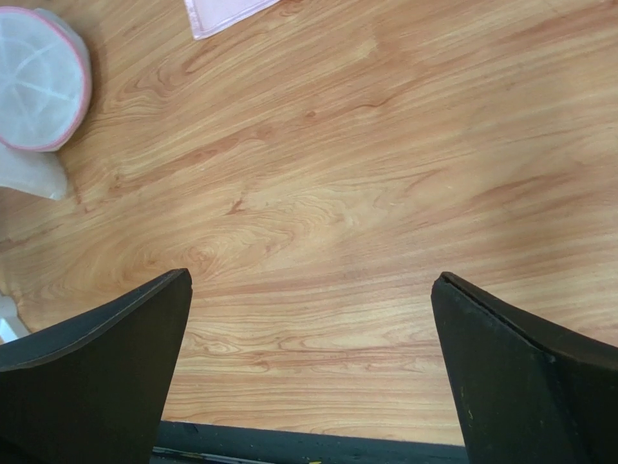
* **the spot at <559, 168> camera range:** 24.9 centimeters
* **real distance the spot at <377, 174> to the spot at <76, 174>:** 42.8 centimeters
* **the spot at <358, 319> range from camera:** 32.3 centimeters
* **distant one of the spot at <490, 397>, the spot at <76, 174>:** the spot at <76, 174>
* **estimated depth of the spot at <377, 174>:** 31.3 centimeters
